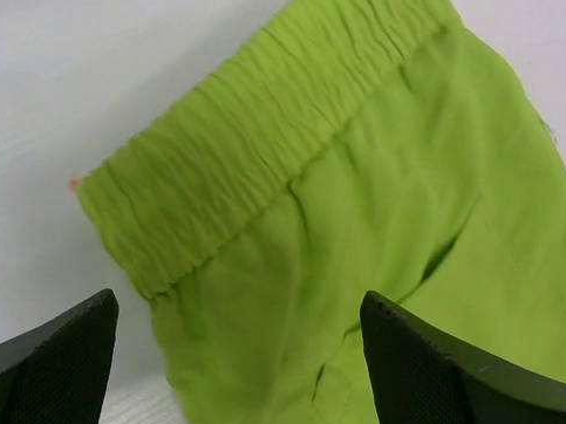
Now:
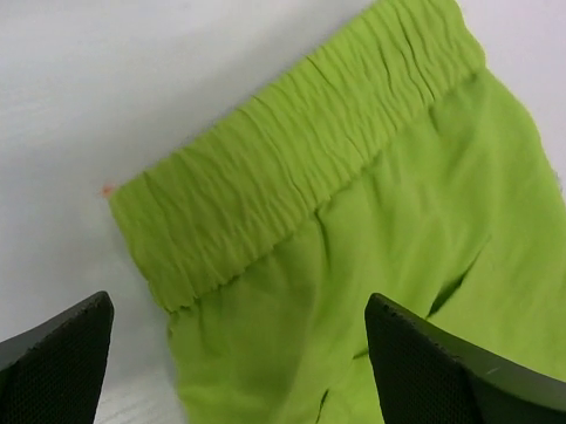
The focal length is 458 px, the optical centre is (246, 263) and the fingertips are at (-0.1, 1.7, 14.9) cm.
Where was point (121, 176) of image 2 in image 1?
[85, 168]
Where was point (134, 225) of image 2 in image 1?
[102, 215]
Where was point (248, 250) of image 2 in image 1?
[220, 230]
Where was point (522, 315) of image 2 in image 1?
[522, 275]
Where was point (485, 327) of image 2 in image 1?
[485, 291]
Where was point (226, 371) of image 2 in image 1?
[211, 354]
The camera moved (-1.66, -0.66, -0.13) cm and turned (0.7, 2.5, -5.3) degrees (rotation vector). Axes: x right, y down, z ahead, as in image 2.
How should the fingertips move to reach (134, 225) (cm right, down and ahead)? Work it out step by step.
In image 1: (102, 215)
Lens distortion: small
Corrected for the turn = (102, 215) rotated by (-0.7, -2.5, 5.3) degrees = (85, 206)
Shift in x = 85 − 134 = -49 px
Pixels from centre = 85 − 246 = -161 px
Depth = (focal length × move right − pixels from centre × move ahead) / shift = (458 × (-1.66) − (-161) × (-0.13)) / (-49) = (-760.28 − 20.93) / (-49) = -781.21 / (-49) = 15.9 cm
Right of the camera = (x − centre x) × depth / focal length = (134 − 246) × 15.9 / 458 = -3.9 cm
Down from the camera = (y − centre y) × depth / focal length = (225 − 263) × 15.9 / 458 = -1.3 cm
From the fingertips = (right, down, depth) − fingertips = (-3.9, -1.3, 15.9) − (-0.1, 1.7, 14.9) = (-3.8, -3.0, 1.0) cm
Between the fingers? no
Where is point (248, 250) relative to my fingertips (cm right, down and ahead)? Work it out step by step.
In image 1: (220, 230)
Lens distortion: small
Corrected for the turn = (220, 230) rotated by (-0.7, -2.5, 5.3) degrees = (203, 232)
Shift in x = 203 − 248 = -45 px
Pixels from centre = 203 − 246 = -43 px
Depth = (focal length × move right − pixels from centre × move ahead) / shift = (458 × (-1.66) − (-43) × (-0.13)) / (-45) = (-760.28 − 5.59) / (-45) = -765.87 / (-45) = 17.0 cm
Right of the camera = (x − centre x) × depth / focal length = (248 − 246) × 17.0 / 458 = 0.1 cm
Down from the camera = (y − centre y) × depth / focal length = (250 − 263) × 17.0 / 458 = -0.5 cm
From the fingertips = (right, down, depth) − fingertips = (0.1, -0.5, 17.0) − (-0.1, 1.7, 14.9) = (0.2, -2.2, 2.1) cm
Between the fingers? no
